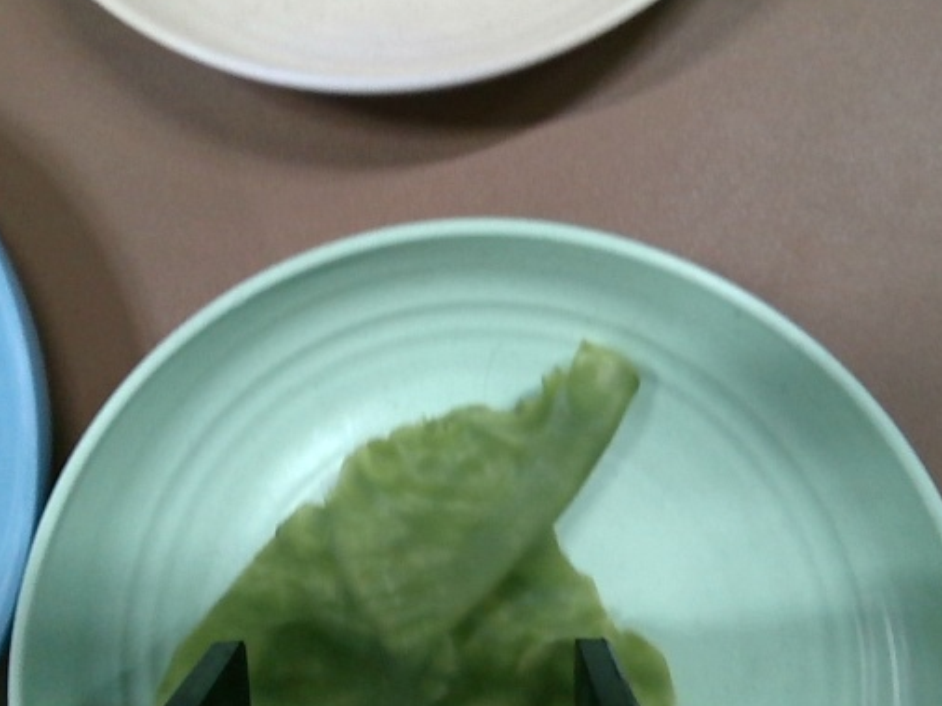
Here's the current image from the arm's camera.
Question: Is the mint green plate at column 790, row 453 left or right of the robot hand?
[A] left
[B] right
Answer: B

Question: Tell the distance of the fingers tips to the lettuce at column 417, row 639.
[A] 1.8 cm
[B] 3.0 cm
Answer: A

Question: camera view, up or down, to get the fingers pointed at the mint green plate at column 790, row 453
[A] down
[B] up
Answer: B

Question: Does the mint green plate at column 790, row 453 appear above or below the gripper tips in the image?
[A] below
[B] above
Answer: B

